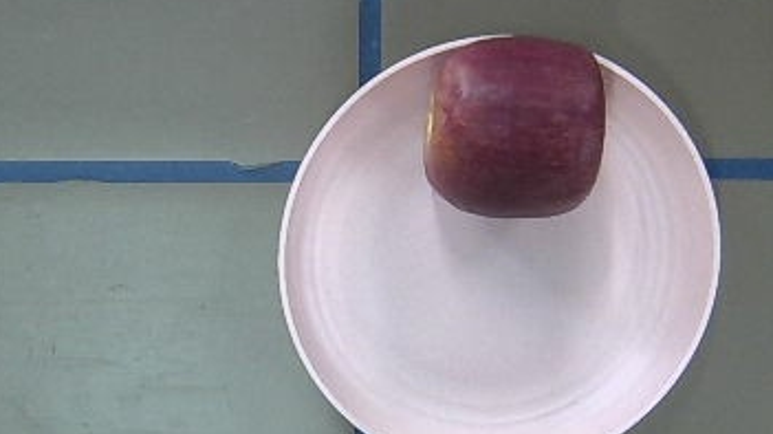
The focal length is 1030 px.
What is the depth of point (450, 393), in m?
0.489
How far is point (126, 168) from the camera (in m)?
0.478
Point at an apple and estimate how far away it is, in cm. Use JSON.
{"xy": [516, 117], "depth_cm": 39.4}
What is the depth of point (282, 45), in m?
0.467
